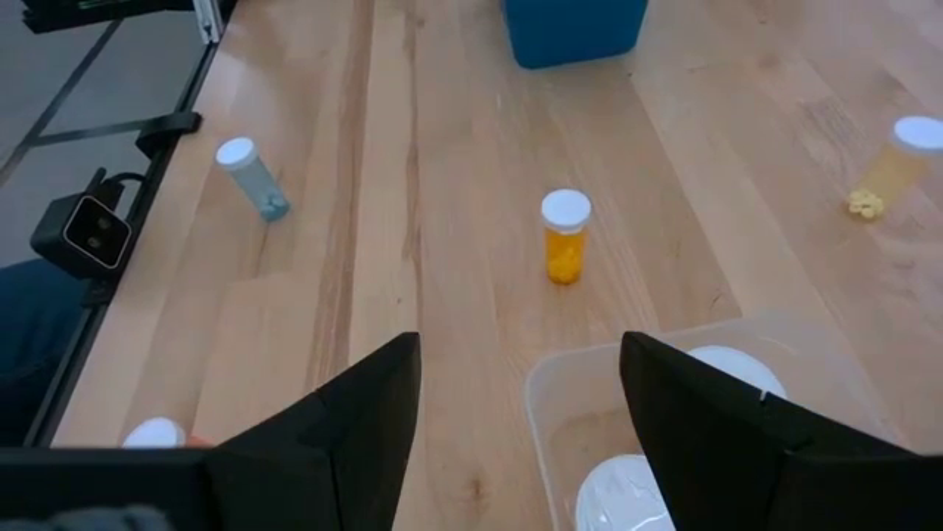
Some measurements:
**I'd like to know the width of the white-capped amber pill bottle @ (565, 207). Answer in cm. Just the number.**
2.1

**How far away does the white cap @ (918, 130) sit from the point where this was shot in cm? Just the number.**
25.2

